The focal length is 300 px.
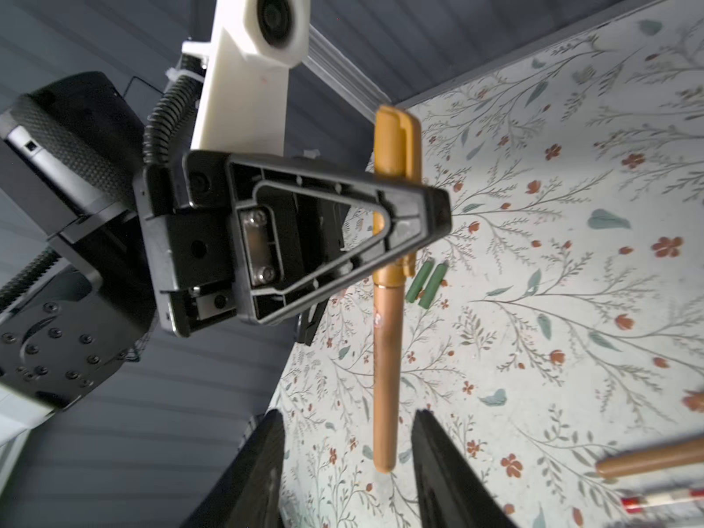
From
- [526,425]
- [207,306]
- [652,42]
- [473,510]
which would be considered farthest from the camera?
[652,42]

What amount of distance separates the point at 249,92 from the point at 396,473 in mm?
367

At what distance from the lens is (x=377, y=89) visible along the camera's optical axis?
26.73 inches

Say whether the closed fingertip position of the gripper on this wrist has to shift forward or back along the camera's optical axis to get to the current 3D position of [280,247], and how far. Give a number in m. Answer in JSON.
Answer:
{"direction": "forward", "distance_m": 0.020}

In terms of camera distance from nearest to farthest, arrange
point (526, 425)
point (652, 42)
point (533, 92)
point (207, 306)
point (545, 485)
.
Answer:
1. point (207, 306)
2. point (545, 485)
3. point (526, 425)
4. point (652, 42)
5. point (533, 92)

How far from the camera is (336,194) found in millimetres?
100

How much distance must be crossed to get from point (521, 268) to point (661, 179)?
0.396ft

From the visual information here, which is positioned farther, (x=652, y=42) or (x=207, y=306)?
(x=652, y=42)

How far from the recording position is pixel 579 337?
0.800ft

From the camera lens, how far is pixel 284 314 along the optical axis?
11.6 centimetres

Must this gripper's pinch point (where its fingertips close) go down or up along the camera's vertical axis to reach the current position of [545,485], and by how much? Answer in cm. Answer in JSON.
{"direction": "down", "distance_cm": 10.9}

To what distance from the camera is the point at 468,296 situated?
0.34 metres

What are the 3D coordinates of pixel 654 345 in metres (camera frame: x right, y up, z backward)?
(0.212, -0.053, -0.208)

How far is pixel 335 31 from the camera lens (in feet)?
1.93

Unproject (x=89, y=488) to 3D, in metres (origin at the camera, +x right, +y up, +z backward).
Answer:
(-0.469, -0.373, -0.532)

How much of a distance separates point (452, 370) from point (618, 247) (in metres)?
0.18

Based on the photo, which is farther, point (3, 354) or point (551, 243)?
point (551, 243)

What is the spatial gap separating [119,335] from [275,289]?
11.1cm

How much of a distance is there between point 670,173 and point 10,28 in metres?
0.78

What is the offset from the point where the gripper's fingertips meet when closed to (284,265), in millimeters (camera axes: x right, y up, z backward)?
(-28, 49, -21)

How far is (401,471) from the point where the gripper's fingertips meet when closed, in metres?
0.29

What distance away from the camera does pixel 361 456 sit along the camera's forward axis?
1.256 ft

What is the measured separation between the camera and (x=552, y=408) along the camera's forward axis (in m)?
0.24

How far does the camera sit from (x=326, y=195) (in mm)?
101

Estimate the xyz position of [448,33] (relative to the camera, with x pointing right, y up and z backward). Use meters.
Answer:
(0.157, 0.351, -0.476)

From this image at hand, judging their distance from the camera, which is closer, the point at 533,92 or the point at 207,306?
the point at 207,306

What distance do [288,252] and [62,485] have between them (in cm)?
71.1
